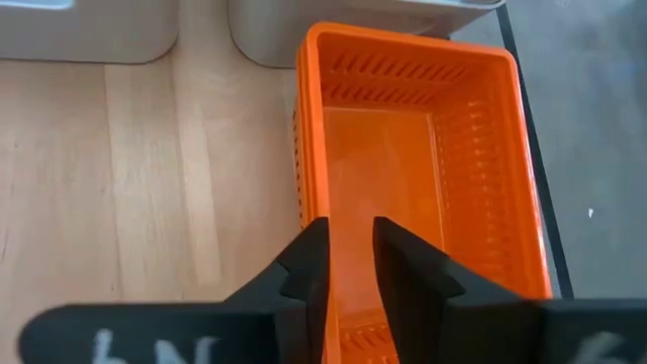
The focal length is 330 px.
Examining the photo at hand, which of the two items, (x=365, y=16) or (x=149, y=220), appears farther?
(x=149, y=220)

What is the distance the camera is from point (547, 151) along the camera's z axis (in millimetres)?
1069

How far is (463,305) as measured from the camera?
0.184 ft

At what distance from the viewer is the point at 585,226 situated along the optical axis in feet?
3.567

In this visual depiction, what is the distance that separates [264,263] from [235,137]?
73mm

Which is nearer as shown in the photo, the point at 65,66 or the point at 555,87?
the point at 65,66

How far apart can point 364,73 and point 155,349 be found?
0.517 feet

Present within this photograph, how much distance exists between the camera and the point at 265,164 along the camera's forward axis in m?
0.190

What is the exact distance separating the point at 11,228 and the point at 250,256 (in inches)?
4.25

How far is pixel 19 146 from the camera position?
0.152 meters

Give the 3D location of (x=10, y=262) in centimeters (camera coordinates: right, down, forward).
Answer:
(-13.9, 3.6, 14.4)

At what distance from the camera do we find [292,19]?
163mm

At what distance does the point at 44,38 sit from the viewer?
0.148 metres

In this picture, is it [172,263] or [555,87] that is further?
[555,87]

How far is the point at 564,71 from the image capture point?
1.149 metres

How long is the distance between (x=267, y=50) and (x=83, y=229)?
132mm

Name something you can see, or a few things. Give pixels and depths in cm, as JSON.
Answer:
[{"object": "orange basket", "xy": [404, 173], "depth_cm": 21.6}]

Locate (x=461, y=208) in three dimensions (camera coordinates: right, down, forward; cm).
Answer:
(8.8, 1.7, 20.8)
